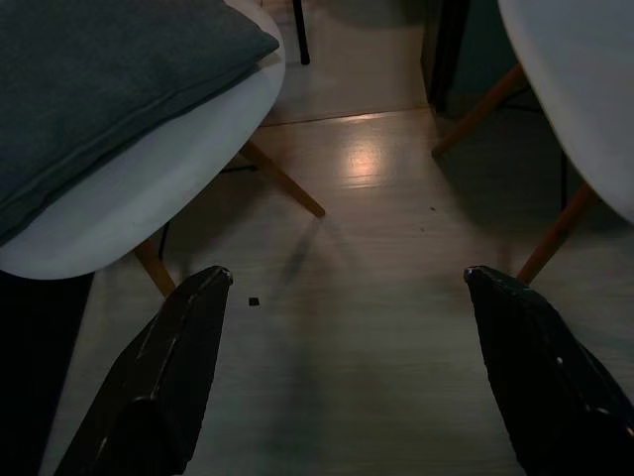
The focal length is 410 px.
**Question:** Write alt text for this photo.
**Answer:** Two white chairs with wooden legs stand on a dimly lit floor, with dark gripper fingers in the foreground.

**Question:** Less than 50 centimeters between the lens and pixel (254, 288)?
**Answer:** Nope

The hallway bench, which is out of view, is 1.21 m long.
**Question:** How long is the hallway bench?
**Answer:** The hallway bench is 1.21 m long.

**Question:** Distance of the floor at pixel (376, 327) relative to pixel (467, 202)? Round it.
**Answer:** 33 centimeters

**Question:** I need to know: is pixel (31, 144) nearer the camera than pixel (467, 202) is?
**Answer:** Yep

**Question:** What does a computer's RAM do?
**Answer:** Temporarily holds data in use.

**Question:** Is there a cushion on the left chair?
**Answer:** Yes, there is.

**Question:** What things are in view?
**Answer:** Two white chairs with wooden legs, a dark cushion, a pale floor and two black gripper fingers are in view.

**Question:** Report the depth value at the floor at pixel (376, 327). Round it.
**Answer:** 81 centimeters

